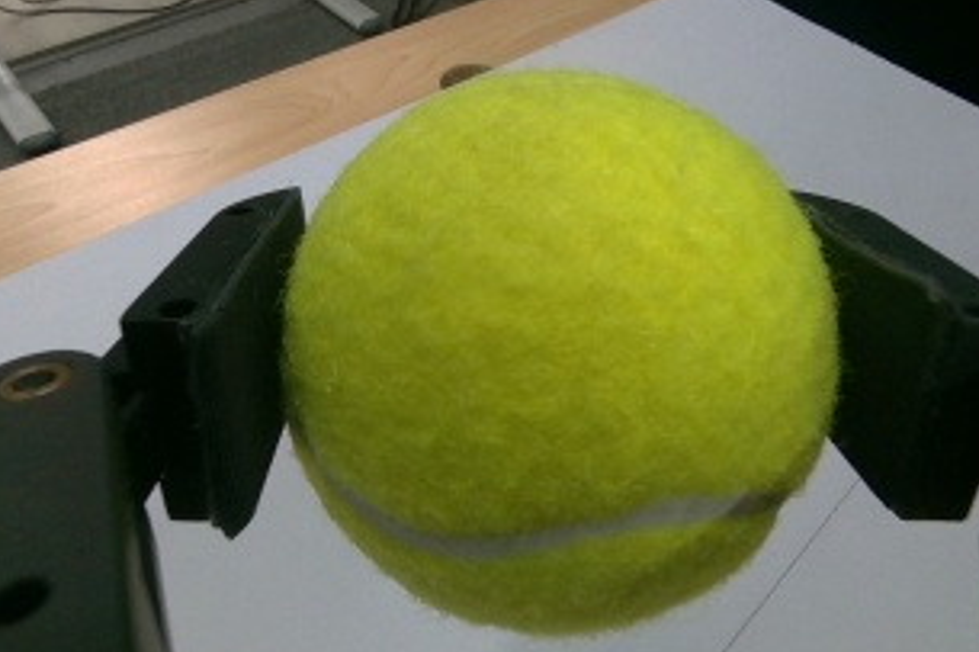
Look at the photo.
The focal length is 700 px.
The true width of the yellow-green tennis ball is seven centimetres.
